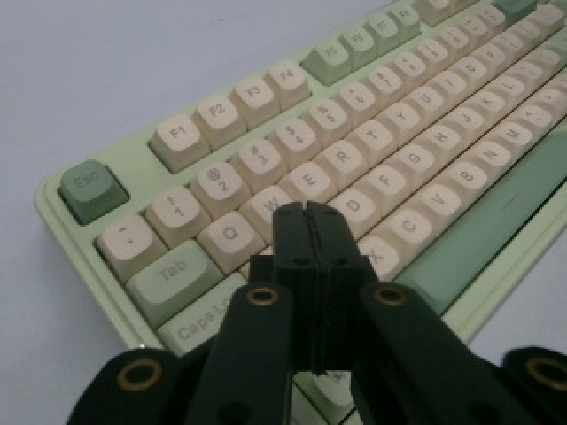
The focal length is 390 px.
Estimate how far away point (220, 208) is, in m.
0.140
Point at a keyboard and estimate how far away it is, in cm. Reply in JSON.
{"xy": [445, 123], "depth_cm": 17.5}
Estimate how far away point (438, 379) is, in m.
0.050
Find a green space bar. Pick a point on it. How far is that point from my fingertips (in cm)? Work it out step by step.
Where the fingertips would meet: pixel (299, 234), depth ≈ 11.2 cm
Green space bar: pixel (442, 270), depth ≈ 13.3 cm
Forward = object depth − fingertip depth = 13.3 − 11.2 = 2.1 cm
Right of the fingertips ≈ 5.2 cm
Down from the fingertips ≈ 1.4 cm
Distance = √(forward² + right² + down²) = √(2.1² + 5.2² + 1.4²) = 5.8 cm
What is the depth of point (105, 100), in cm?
20.9
